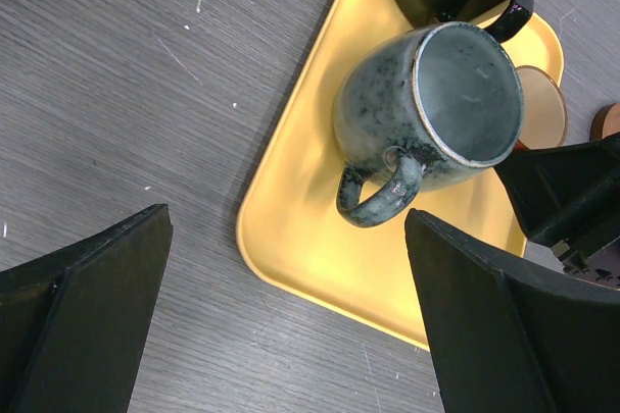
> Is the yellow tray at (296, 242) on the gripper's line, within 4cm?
no
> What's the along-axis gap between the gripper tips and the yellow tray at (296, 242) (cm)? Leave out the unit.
4.2
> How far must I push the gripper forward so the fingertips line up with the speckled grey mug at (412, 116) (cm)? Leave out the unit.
6.2
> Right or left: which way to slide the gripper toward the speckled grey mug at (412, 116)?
right
